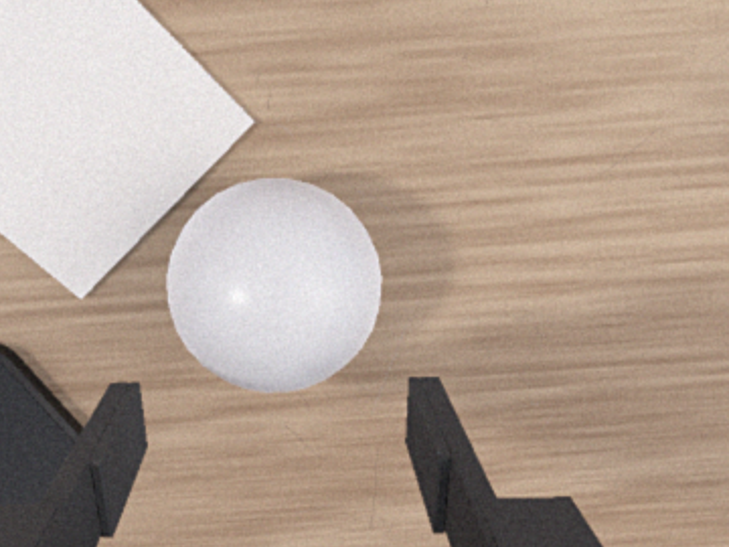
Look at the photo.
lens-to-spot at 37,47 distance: 14.5 cm
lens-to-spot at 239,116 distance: 16.0 cm
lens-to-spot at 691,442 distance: 23.0 cm
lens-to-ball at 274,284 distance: 12.5 cm
